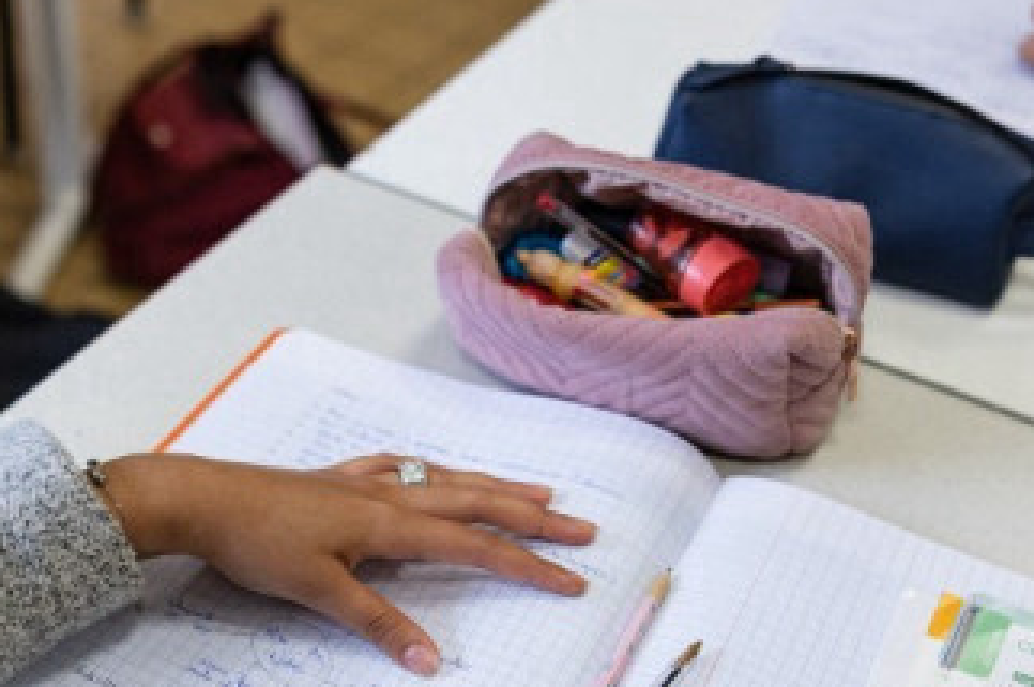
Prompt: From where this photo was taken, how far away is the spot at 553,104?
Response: 117.1 centimeters.

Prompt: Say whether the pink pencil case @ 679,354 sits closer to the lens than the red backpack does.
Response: Yes.

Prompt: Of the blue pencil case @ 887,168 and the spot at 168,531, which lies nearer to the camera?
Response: The spot at 168,531.

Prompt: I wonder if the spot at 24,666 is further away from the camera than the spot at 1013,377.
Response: No.

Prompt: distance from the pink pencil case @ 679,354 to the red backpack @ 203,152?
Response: 96.1 centimeters.

